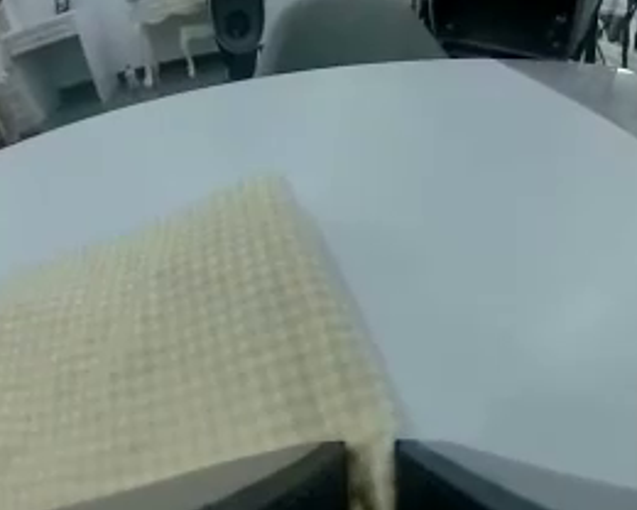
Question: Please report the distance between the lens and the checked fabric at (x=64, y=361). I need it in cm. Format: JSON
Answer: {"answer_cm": 13.9}

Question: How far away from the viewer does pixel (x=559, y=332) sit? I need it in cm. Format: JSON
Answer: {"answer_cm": 13.6}

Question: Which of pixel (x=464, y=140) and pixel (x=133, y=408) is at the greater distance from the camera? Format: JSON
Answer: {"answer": "pixel (x=464, y=140)"}

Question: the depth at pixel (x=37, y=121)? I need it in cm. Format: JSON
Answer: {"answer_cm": 270.9}

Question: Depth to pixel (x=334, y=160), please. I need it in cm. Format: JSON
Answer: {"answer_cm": 24.9}

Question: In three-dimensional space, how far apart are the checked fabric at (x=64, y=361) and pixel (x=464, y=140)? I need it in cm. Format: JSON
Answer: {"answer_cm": 28.0}

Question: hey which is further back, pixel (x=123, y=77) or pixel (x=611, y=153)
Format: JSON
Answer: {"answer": "pixel (x=123, y=77)"}

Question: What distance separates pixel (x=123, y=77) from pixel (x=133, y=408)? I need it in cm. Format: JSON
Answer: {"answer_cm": 377.0}

